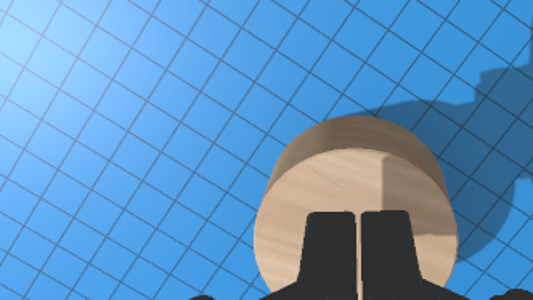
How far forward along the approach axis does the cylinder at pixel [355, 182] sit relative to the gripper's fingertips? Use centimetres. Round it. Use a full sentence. Looking down the gripper's axis, the fingertips are behind the cylinder at pixel [355, 182] by 2 centimetres.
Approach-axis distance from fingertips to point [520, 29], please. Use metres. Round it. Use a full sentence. The forward distance from the fingertips along the approach axis to point [520, 29] is 0.04 metres.
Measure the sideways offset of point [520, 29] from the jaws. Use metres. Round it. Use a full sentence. The side-to-side move that centers the gripper on point [520, 29] is 0.04 metres right.
